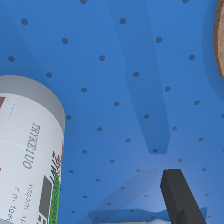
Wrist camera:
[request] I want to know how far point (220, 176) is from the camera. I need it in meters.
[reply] The depth is 0.15 metres.
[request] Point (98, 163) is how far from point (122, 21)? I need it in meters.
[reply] Around 0.07 metres.
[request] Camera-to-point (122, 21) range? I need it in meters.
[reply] Around 0.10 metres.
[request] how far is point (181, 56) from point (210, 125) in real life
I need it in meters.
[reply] My estimate is 0.04 metres.
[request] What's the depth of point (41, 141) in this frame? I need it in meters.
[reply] Estimated at 0.08 metres.
